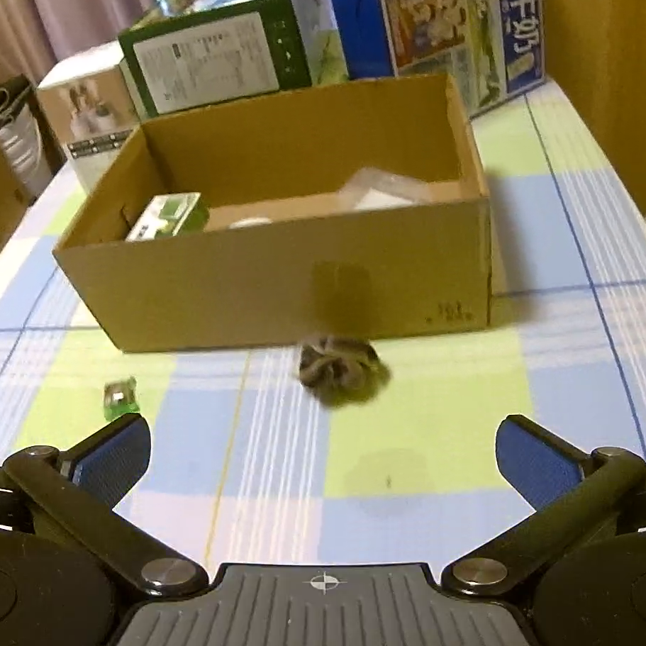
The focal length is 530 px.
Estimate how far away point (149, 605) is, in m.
0.05
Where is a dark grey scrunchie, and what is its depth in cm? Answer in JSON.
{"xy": [343, 362], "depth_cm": 37.2}
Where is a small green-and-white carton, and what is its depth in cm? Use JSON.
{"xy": [169, 216], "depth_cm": 49.3}
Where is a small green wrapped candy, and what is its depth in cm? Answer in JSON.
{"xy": [121, 398], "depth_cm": 42.2}
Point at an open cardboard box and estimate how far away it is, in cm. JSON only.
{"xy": [283, 291], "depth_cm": 39.5}
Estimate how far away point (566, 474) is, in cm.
9.0
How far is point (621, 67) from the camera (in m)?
0.70
